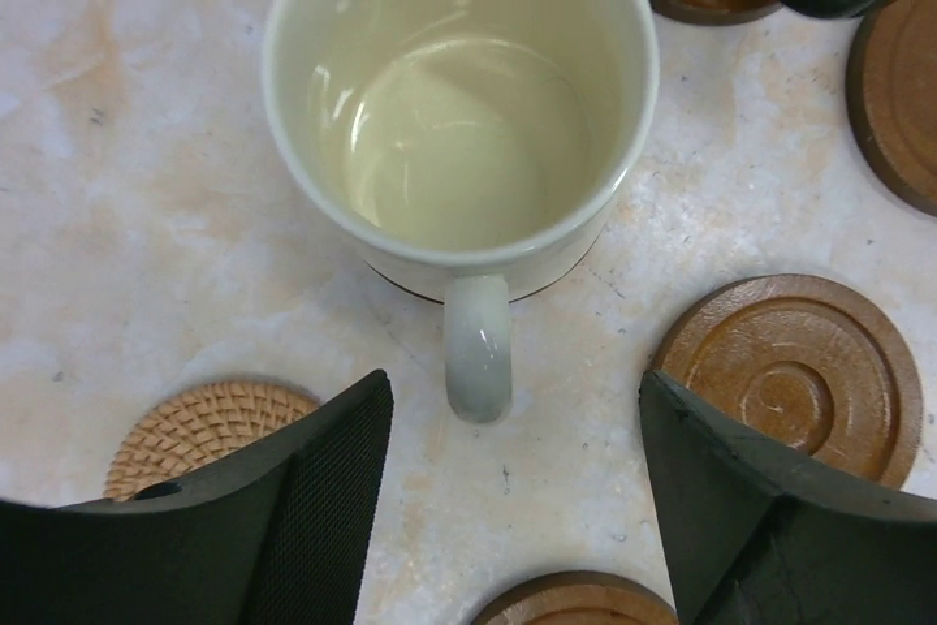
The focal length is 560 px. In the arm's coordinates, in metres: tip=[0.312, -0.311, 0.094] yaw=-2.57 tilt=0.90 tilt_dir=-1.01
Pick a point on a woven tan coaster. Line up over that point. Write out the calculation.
Woven tan coaster: pixel (220, 416)
Spot straight below the gripper: (515, 385)
Error right in the image: about -0.112 m
Error up in the image: about -0.018 m
Image right, in the arm's axes = (cos(yaw), sin(yaw)) = (cos(-2.57), sin(-2.57)) = (-0.841, -0.541)
Image up, in the arm's axes = (-sin(yaw), cos(yaw)) = (0.541, -0.841)
Move = error right * image right + error up * image up = -0.112 * (-0.841, -0.541) + (-0.018) * (0.541, -0.841) = (0.084, 0.076) m
Target = tip + move = (0.312, -0.311) + (0.084, 0.076) = (0.396, -0.235) m
Length of the move = sqrt(0.084^2 + 0.076^2) = 0.113 m
Already lined up (within 0.02 m)? 0.113 >= 0.02, so no
